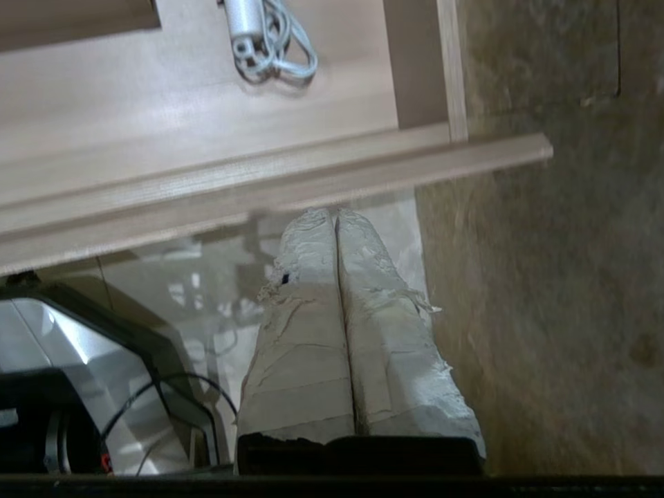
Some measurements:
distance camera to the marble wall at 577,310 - 50.5 cm.
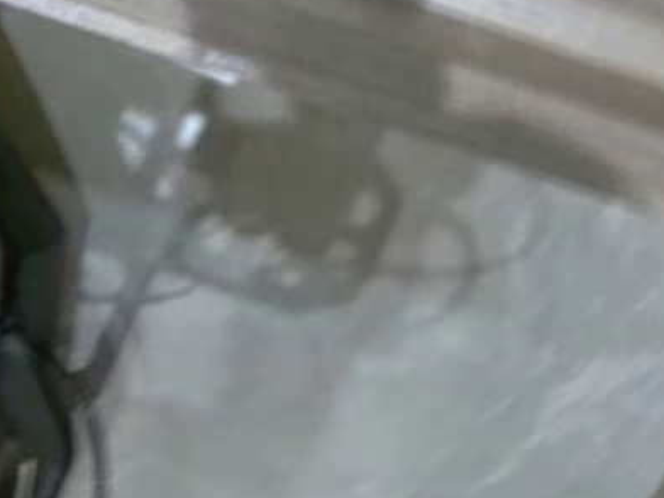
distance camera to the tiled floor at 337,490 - 88.3 cm.
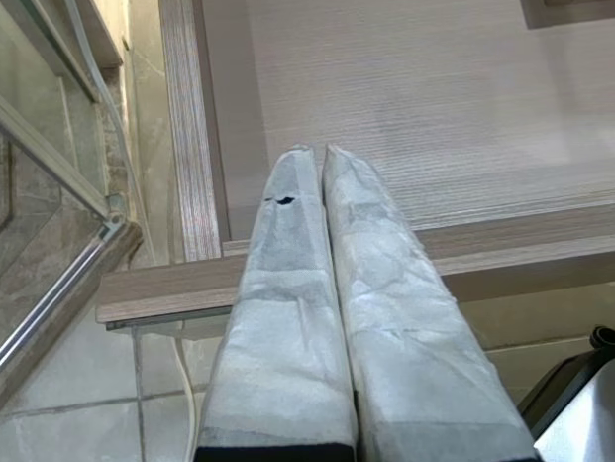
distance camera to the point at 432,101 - 44.9 cm.
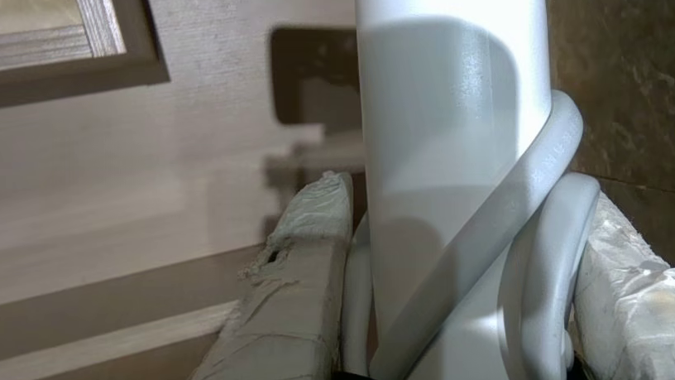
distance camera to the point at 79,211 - 45.3 cm.
